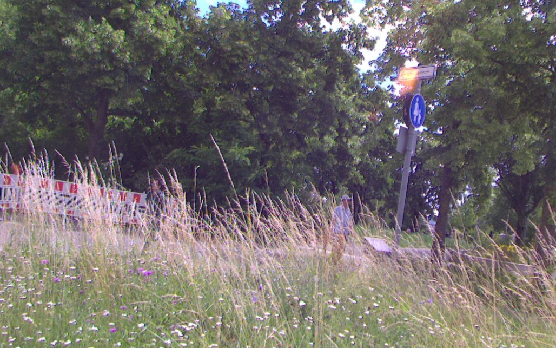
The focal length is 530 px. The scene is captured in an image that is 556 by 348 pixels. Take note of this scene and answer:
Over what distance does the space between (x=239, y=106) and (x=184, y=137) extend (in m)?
2.57

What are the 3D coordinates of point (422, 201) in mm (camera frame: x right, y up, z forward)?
(13084, -2398, 47301)

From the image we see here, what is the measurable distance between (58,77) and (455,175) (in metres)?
13.8

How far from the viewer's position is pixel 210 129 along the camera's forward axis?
18155 millimetres

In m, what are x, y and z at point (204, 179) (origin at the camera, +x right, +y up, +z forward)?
(-2.57, -0.21, 19.33)

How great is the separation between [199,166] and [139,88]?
3673 mm

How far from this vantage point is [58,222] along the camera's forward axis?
17.2ft

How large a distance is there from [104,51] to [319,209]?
985cm

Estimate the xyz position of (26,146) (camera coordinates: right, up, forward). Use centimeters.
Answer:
(-944, 96, 2129)

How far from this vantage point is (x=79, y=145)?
2022 centimetres

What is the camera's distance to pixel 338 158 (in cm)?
2057

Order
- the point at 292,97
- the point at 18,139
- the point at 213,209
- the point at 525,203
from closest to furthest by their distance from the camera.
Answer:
1. the point at 213,209
2. the point at 292,97
3. the point at 18,139
4. the point at 525,203

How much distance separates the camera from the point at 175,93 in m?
17.9

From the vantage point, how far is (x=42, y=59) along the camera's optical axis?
17.0 m

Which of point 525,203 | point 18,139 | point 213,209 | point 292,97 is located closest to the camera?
point 213,209

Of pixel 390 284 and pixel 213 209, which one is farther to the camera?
pixel 213 209

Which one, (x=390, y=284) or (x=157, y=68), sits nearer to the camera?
(x=390, y=284)

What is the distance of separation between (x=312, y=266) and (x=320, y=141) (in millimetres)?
16066

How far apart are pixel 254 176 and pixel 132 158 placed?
7.48 metres

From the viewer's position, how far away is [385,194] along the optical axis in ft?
133

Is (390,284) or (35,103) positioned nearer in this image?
(390,284)

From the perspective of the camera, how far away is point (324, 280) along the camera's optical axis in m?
5.00

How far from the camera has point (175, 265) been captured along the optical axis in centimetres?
539
